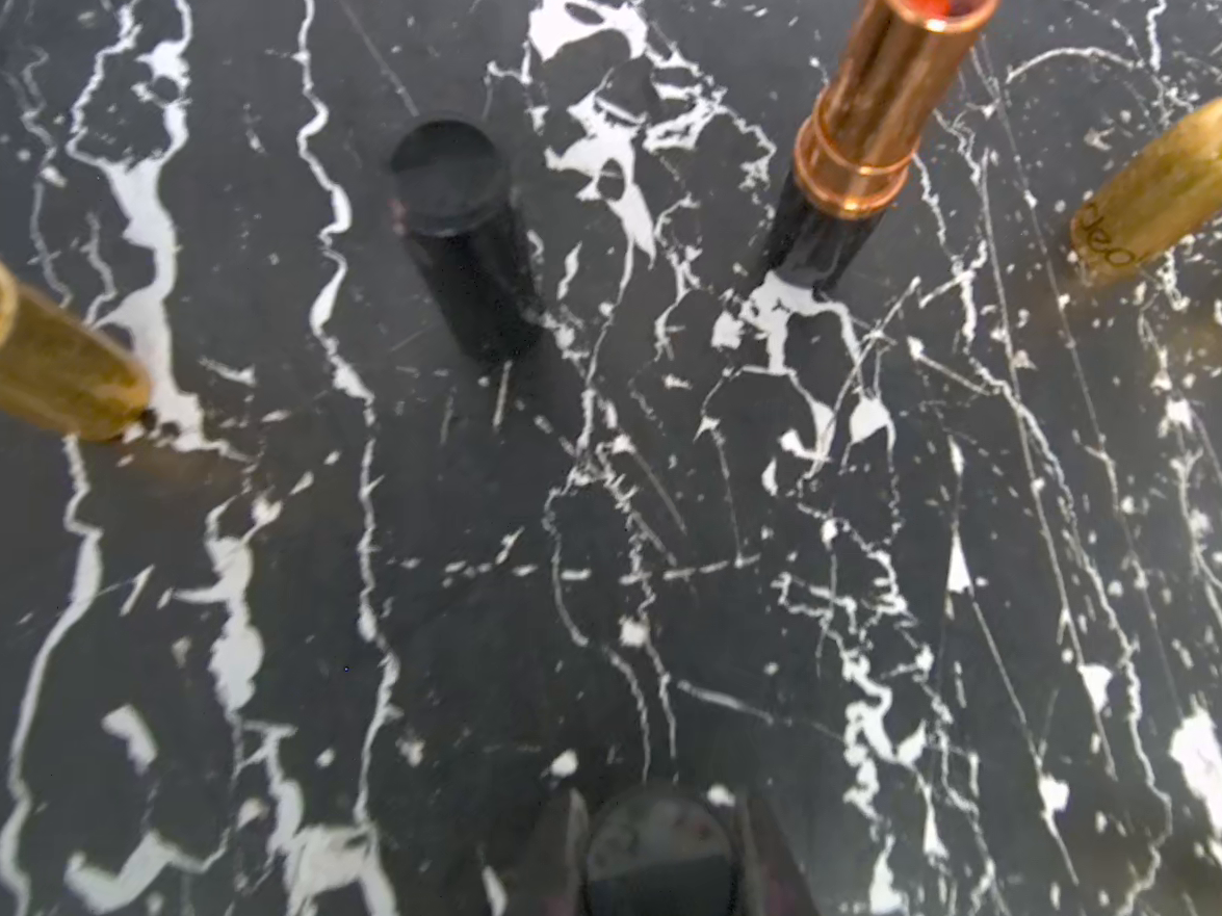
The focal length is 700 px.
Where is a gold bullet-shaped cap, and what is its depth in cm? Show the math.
Location: (1190, 173)
Endpoints: (1146, 145), (1204, 223)
Span in pixels = √((1204 - 1146)² + (223 - 145)²) = 97 px
Actual span ≈ 1.8 cm
Depth = focal length × actual span / span in pixels = 700 × 1.8 / 97 = 13.0 cm
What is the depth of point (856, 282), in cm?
15.2
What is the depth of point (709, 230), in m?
0.15
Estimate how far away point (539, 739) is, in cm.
12.4
